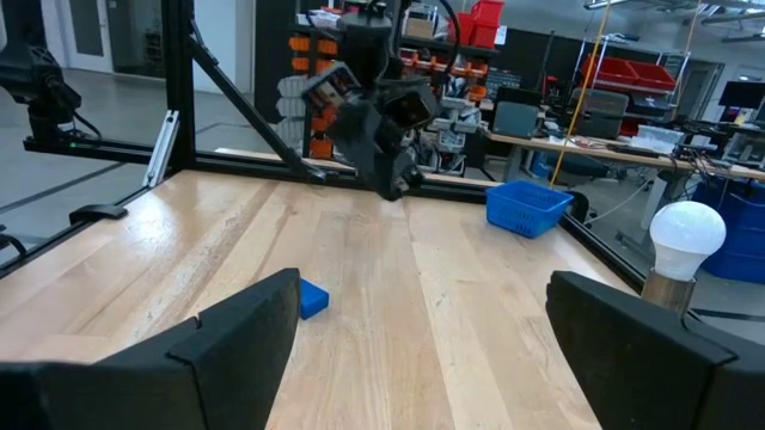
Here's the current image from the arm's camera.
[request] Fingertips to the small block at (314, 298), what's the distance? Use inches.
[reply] 11.5 inches
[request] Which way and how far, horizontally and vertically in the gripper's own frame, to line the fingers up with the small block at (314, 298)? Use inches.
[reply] left by 3.2 inches / down by 6.1 inches
